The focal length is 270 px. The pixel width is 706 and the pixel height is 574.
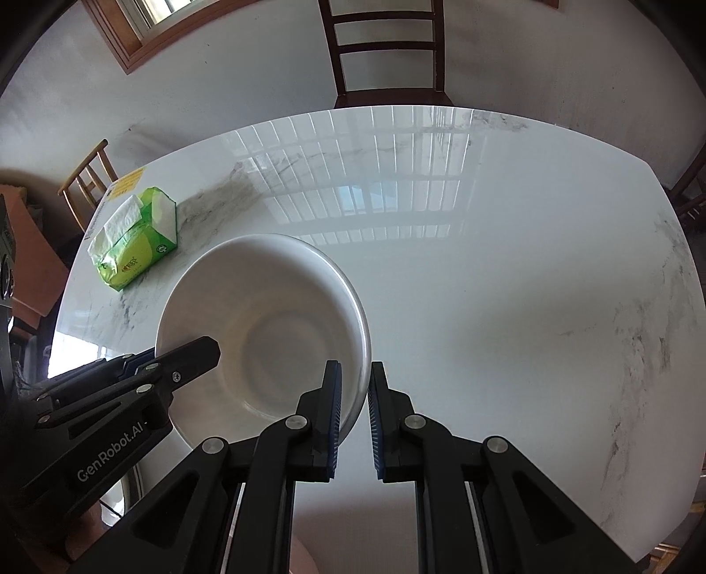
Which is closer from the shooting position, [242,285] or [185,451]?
[242,285]

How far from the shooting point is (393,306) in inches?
9.09

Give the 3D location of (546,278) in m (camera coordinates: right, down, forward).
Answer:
(0.190, -0.021, 0.214)

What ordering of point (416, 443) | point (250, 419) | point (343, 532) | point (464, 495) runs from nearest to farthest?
point (464, 495), point (416, 443), point (250, 419), point (343, 532)

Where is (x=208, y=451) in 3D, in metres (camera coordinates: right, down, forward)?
(-0.040, 0.043, 0.061)

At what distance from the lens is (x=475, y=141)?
0.946 ft

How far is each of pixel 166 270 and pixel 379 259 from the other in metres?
0.27

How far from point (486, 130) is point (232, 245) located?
0.37m

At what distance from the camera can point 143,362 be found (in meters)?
0.11

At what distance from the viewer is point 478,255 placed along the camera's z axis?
0.769ft

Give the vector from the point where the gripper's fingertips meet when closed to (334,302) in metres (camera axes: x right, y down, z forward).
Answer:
(-0.010, -0.035, 0.003)

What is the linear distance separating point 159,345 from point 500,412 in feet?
0.80

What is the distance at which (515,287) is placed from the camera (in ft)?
0.71

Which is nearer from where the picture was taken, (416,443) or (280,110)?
(416,443)

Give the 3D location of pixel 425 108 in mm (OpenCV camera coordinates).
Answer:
(111, -289, 325)

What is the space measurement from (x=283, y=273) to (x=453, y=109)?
38.2 cm

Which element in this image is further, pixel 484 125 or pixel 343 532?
pixel 484 125

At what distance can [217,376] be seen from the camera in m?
0.15

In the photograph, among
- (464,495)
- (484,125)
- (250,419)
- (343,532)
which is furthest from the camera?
(484,125)

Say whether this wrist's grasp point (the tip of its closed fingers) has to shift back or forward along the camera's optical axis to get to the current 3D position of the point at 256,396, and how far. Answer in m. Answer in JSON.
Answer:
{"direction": "forward", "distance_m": 0.023}

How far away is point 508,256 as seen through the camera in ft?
0.75

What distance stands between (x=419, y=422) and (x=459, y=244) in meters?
0.21

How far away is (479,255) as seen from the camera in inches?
9.22

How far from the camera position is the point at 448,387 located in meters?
0.20

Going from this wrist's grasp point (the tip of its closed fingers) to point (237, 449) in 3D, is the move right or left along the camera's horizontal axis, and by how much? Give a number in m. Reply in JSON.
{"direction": "left", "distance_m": 0.035}

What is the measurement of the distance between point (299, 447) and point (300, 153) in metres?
0.35

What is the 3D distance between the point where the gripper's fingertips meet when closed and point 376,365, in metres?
0.02
